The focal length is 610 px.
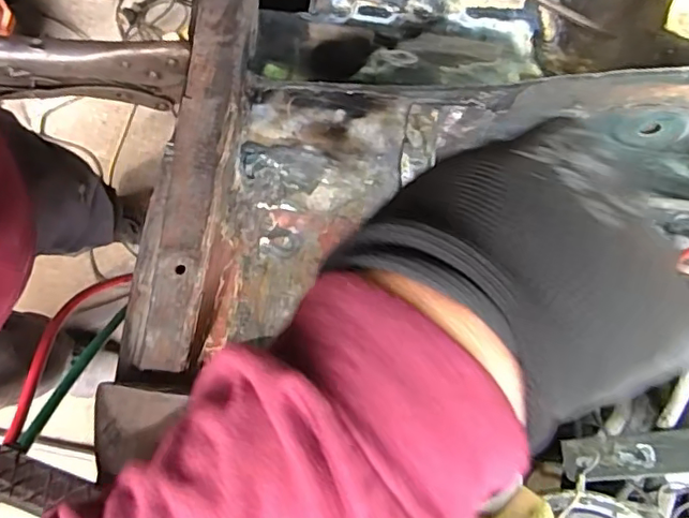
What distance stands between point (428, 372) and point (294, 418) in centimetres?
3.6

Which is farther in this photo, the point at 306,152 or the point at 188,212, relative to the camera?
the point at 306,152

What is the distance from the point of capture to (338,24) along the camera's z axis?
44.9 cm

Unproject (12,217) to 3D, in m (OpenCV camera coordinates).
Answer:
(-0.276, -0.035, 0.475)

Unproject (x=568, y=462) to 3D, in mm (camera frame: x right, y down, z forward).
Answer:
(164, 150, 481)

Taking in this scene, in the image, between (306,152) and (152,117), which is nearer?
(306,152)

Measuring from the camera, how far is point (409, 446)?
150 millimetres

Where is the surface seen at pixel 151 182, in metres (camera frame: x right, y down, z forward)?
(-0.439, -0.173, 1.323)

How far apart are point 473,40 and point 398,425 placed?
37.5cm

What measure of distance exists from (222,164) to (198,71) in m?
0.06

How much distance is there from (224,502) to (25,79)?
1.135 feet

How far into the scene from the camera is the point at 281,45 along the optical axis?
423mm

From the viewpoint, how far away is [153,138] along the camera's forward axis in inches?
53.34

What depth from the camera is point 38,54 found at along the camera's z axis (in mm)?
350

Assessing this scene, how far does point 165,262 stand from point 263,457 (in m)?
0.18

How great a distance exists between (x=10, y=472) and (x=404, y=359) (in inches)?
8.53

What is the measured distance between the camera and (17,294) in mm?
529

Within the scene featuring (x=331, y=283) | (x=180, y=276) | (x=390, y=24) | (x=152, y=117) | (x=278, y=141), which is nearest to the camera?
(x=331, y=283)

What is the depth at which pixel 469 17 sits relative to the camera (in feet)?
1.52

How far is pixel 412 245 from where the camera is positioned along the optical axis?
0.18 metres

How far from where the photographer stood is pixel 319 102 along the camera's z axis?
1.297 feet

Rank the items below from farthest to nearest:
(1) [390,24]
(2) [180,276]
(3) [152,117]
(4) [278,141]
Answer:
(3) [152,117], (1) [390,24], (4) [278,141], (2) [180,276]
